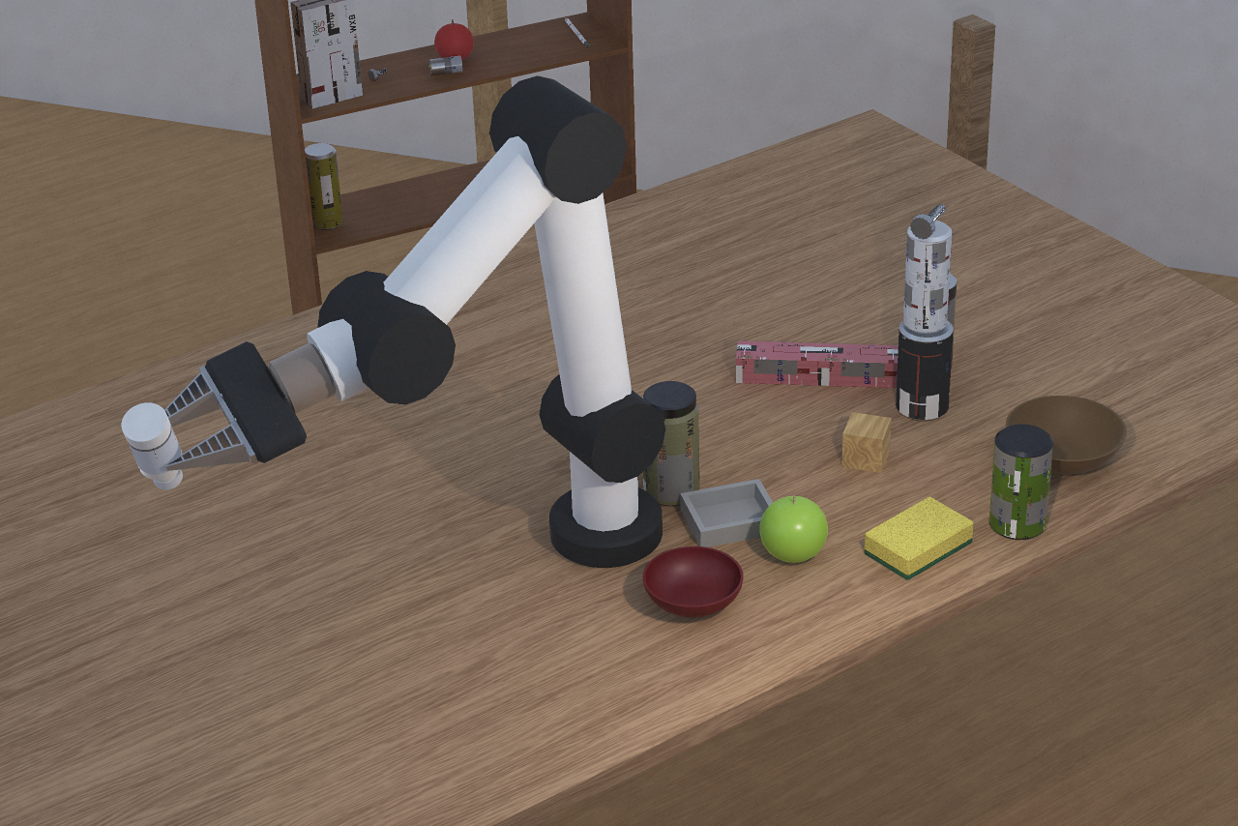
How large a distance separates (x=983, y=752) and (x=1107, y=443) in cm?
103.6

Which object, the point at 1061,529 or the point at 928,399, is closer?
the point at 1061,529

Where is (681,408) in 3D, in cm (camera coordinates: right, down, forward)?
(7.2, -0.5, 273.1)

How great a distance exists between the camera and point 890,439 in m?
2.882

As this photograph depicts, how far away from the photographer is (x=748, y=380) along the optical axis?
3026 mm

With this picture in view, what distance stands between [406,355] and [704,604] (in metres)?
0.469

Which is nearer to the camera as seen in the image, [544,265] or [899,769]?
[544,265]

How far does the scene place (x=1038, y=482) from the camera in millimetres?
2686

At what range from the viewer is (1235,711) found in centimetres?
383.2

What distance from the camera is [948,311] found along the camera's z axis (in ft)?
9.764

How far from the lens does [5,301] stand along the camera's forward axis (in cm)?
505.5

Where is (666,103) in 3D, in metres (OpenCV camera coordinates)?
(0.106, -0.688, 5.254)

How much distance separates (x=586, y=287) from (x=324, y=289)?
2609 mm

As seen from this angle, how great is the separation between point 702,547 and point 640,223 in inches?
32.82

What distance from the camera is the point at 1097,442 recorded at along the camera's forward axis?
2.876 m

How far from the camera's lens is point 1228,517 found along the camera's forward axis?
4275 mm

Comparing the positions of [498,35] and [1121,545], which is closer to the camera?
[498,35]
